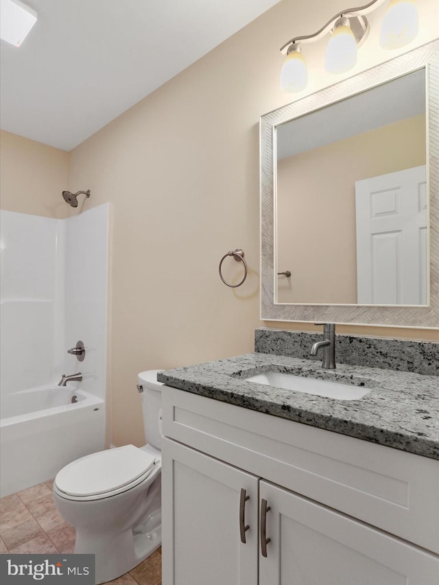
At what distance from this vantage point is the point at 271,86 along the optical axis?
154cm

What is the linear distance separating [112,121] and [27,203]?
1.04 metres

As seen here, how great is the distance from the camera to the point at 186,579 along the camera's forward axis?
1.02 meters

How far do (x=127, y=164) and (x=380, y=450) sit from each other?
91.4 inches

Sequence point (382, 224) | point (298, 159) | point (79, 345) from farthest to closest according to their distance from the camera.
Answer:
point (79, 345), point (298, 159), point (382, 224)

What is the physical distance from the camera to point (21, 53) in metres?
1.84

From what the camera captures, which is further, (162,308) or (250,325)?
(162,308)

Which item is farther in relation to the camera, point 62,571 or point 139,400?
point 139,400

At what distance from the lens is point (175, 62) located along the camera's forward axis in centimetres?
192

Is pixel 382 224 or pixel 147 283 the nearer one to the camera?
pixel 382 224

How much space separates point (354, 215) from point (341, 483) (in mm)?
937

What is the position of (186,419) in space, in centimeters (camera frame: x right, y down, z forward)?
(-10, 39, 103)

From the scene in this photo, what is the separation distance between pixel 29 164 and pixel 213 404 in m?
2.89

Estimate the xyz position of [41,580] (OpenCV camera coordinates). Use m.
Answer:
(-0.76, 1.23, 1.43)

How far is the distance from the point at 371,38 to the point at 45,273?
9.32 feet

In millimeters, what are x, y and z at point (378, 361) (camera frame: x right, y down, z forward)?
(554, 239, 1172)

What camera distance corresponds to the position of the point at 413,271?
1.13 m

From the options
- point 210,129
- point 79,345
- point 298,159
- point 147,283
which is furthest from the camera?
point 79,345

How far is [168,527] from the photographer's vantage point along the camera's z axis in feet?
3.54

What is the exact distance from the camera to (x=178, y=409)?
1060 mm

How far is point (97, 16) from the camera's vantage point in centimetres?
160

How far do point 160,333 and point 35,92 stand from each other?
5.85ft

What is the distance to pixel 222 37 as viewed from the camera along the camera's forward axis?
5.67 ft
